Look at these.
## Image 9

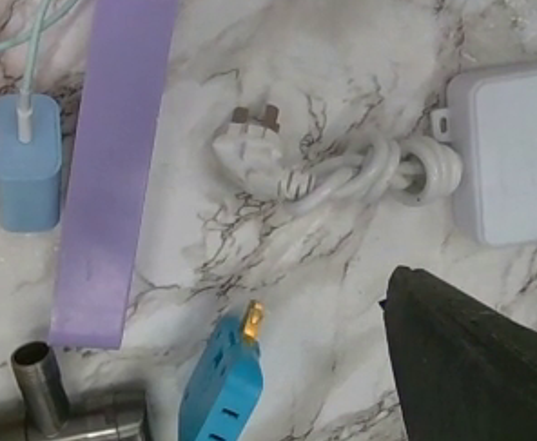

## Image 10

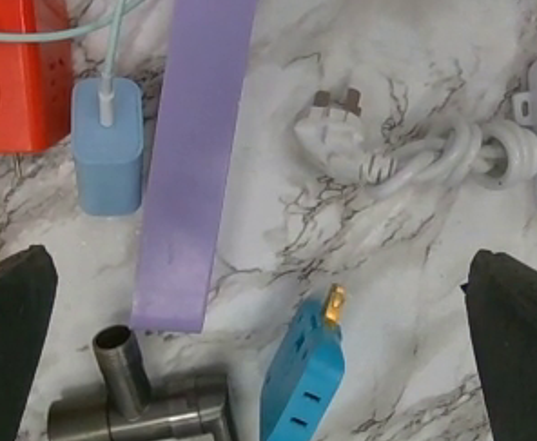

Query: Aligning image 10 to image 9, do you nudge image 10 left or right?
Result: left
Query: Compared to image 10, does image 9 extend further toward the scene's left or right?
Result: right
